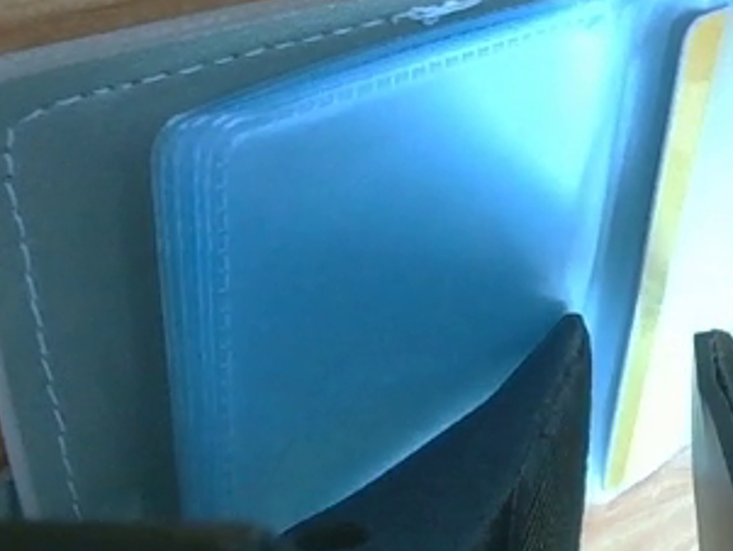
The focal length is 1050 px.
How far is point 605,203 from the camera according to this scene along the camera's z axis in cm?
13.6

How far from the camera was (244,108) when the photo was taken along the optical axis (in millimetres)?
95

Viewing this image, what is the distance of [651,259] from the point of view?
14.9cm

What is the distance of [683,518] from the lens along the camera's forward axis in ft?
0.81

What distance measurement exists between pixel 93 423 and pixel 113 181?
0.02m

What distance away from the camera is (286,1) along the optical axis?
0.327 ft

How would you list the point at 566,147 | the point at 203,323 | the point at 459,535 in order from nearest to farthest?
the point at 459,535 → the point at 203,323 → the point at 566,147

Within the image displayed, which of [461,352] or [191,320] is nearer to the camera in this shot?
[191,320]

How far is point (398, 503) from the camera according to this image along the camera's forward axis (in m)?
0.09

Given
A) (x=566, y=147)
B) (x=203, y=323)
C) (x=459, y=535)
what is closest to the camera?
(x=459, y=535)

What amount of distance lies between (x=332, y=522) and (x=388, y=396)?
0.04m

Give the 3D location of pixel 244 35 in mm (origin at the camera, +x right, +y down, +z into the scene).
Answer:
(-10, -21, 97)

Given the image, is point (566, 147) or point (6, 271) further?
point (566, 147)

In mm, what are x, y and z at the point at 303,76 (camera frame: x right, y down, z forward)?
(-5, -18, 99)

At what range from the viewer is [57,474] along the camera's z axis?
10.6cm

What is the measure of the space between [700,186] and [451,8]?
0.191 feet

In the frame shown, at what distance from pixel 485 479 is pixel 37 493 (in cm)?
4.1

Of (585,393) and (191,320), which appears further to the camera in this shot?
(585,393)

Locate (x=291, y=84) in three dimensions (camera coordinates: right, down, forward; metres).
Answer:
(-0.006, -0.017, 0.098)

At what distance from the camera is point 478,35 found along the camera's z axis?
108 mm

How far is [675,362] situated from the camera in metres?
0.17
